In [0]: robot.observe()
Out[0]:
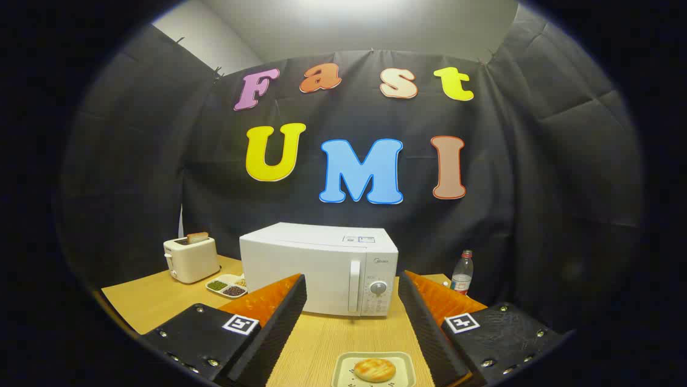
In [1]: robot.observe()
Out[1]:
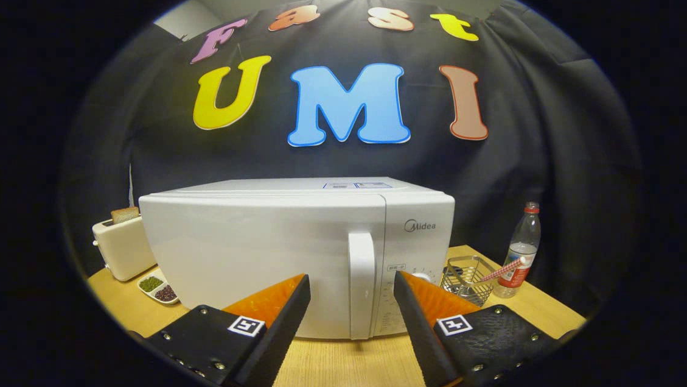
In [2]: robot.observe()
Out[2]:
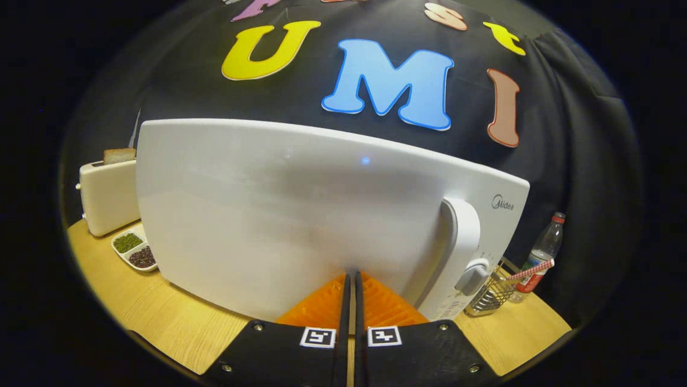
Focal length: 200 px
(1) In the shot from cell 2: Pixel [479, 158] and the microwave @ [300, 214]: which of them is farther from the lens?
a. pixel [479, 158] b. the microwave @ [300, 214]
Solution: a.
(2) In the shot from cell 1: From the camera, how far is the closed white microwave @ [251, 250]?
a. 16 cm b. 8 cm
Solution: a.
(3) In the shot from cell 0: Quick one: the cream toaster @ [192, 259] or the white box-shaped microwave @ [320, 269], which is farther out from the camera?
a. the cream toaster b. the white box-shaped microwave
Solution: a.
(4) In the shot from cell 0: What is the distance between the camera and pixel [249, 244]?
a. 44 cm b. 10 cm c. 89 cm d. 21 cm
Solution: a.
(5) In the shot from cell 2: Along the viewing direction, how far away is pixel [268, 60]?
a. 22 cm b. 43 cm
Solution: b.
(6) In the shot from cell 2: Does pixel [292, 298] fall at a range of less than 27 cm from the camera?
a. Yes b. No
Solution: a.
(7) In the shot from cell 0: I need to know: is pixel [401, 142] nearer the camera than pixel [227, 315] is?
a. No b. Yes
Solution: a.
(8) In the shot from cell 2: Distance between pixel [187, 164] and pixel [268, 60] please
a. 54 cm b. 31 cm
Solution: a.
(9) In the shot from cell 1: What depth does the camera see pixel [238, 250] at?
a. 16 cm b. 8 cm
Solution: a.
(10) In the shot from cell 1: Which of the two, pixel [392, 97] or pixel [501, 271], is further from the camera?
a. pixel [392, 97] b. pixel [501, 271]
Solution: a.
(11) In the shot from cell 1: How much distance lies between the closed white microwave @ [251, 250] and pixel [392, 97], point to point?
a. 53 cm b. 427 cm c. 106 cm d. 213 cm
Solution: a.
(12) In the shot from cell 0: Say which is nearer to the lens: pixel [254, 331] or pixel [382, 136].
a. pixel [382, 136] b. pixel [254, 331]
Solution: b.
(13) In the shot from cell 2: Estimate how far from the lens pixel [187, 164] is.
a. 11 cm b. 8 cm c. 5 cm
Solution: a.
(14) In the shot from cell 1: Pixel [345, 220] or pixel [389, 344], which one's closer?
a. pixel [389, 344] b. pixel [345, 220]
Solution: b.
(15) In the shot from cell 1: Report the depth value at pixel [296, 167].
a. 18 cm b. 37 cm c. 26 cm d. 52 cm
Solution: d.
